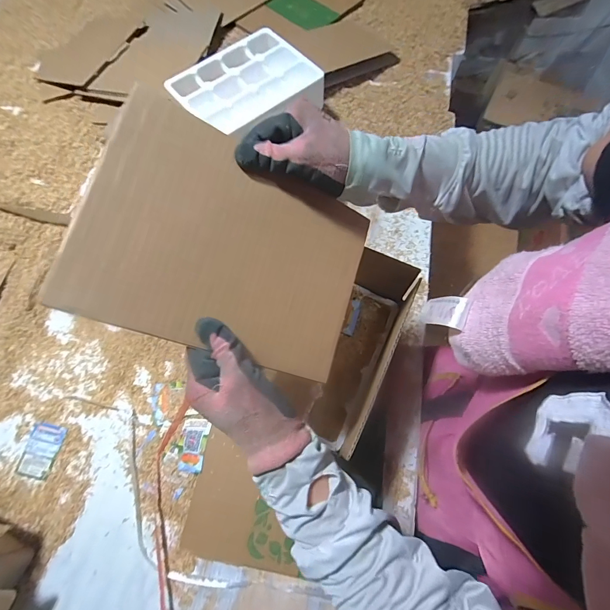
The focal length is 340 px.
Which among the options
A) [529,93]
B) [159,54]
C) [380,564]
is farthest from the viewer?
[529,93]

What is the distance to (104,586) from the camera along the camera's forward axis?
521mm

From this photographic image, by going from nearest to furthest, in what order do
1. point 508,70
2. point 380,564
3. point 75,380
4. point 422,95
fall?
point 380,564 → point 75,380 → point 422,95 → point 508,70

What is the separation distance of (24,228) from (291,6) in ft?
2.63

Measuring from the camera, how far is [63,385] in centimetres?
62.8

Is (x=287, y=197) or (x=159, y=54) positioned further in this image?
(x=159, y=54)

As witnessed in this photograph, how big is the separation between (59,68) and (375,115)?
2.512 ft

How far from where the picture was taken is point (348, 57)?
816mm

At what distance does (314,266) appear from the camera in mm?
333

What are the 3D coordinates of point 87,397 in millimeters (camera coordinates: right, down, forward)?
(-391, 167, 618)

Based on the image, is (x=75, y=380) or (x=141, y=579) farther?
(x=75, y=380)

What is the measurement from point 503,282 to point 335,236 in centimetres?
15.3

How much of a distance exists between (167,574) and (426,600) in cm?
45.1

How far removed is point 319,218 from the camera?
333 mm

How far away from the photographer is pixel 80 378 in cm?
63.2

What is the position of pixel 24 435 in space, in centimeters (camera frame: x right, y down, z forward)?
(-49.1, 22.7, 59.9)

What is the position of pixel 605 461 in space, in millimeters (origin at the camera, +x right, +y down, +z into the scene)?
(108, 56, 123)

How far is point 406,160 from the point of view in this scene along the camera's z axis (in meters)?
0.30

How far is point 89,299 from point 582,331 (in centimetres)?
30.7

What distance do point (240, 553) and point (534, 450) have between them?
47.9 centimetres

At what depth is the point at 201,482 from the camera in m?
0.56

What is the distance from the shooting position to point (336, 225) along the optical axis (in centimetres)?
34.1

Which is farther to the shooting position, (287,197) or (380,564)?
(287,197)
